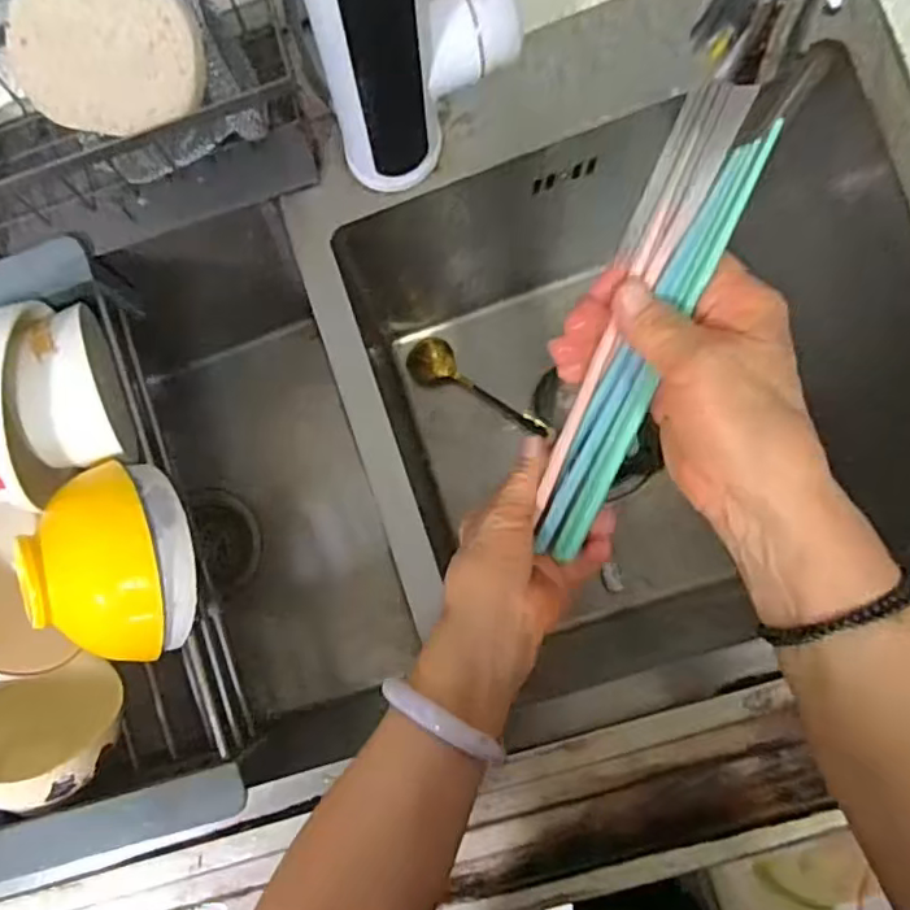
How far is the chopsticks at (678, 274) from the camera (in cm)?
34.4
